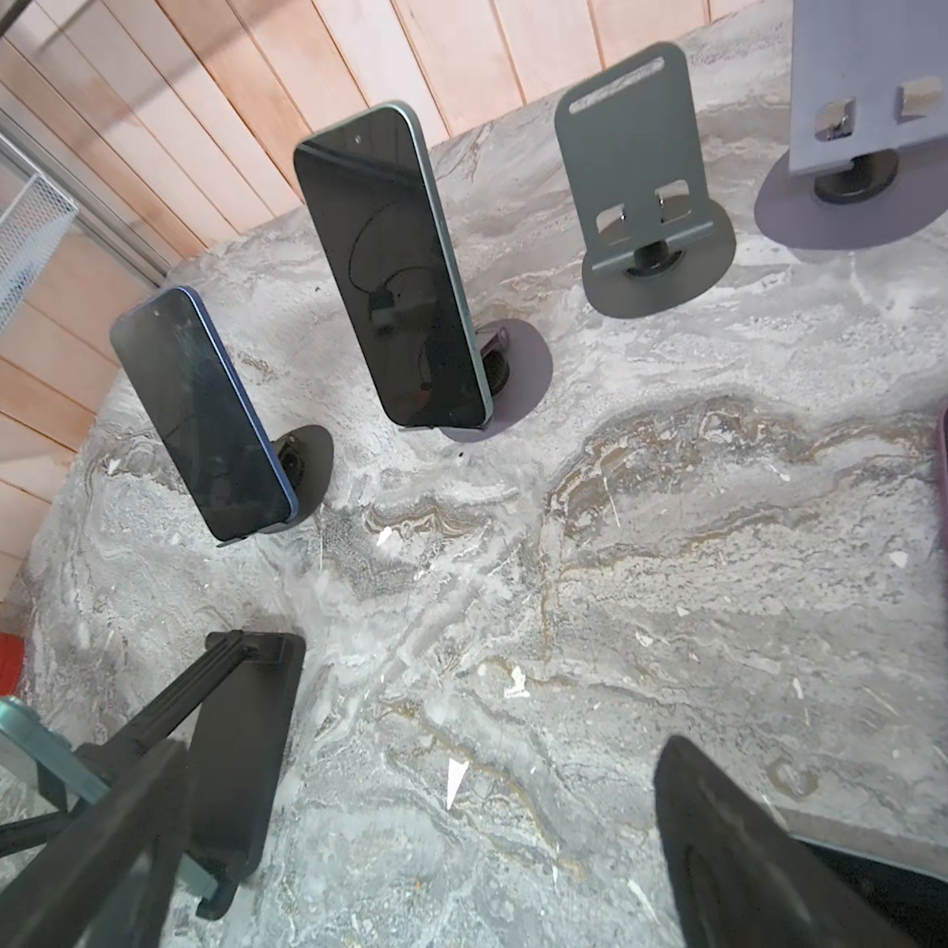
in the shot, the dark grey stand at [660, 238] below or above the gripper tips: above
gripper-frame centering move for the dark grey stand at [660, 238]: right: 4.6 inches, up: 2.6 inches
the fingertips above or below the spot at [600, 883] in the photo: above
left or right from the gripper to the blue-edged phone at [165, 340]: left
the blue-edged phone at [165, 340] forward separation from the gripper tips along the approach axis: 10.0 inches
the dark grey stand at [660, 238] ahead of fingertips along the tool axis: 9.0 inches
